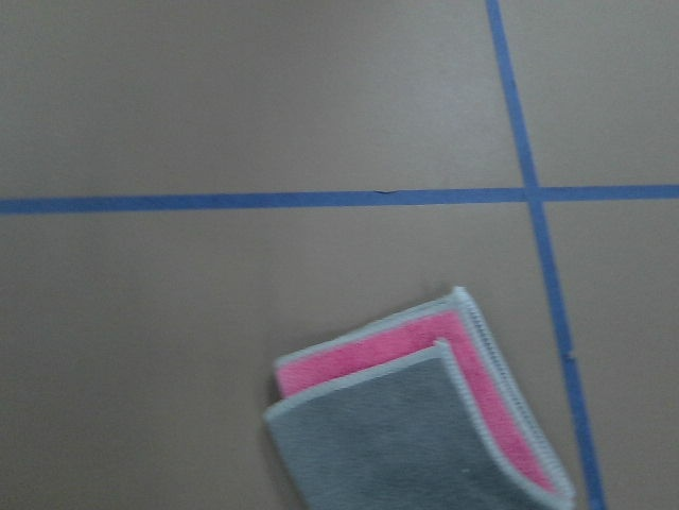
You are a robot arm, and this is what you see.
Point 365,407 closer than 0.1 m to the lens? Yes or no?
no
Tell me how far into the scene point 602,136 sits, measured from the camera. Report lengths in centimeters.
around 33.9 cm
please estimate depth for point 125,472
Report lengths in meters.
around 0.274 m
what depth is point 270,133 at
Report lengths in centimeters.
around 33.3 cm
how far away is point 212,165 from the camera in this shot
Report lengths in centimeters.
around 32.6 cm
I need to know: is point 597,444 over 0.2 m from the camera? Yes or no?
yes
